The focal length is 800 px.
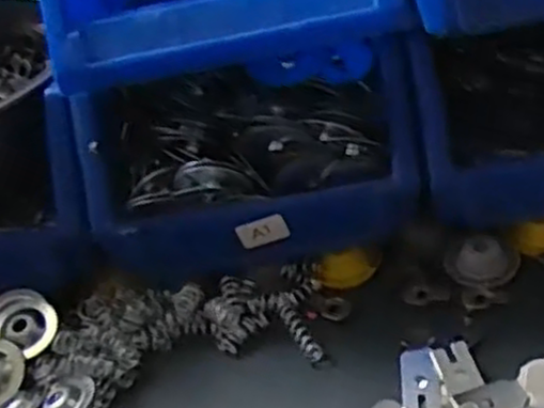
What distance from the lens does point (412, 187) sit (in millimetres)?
486

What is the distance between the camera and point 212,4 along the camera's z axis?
0.434 meters

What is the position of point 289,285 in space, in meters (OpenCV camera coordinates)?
(0.012, 0.053, 0.537)

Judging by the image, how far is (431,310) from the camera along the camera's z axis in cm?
50.2

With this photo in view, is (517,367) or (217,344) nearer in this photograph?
(517,367)

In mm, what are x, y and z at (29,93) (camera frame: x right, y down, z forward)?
(-144, -67, 503)

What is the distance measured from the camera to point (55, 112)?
1.639 ft

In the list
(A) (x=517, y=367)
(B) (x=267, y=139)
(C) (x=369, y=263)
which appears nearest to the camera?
(A) (x=517, y=367)

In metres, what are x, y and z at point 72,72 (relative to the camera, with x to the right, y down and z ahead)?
(-0.112, -0.076, 0.470)

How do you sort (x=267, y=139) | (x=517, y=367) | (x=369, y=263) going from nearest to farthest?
1. (x=517, y=367)
2. (x=267, y=139)
3. (x=369, y=263)

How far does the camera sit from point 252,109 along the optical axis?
0.498 meters

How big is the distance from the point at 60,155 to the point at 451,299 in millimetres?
256

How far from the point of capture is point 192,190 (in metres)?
0.500

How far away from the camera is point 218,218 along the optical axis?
512 millimetres

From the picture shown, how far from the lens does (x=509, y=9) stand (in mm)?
407

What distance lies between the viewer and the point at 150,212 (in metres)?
0.511

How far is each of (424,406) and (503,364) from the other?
50 mm

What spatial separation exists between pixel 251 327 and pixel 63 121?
16.9 cm

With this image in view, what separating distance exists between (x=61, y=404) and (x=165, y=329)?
0.073m

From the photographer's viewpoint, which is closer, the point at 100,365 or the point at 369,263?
the point at 100,365

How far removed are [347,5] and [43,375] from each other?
272 mm

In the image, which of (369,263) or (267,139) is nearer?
(267,139)

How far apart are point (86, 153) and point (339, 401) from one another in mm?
210
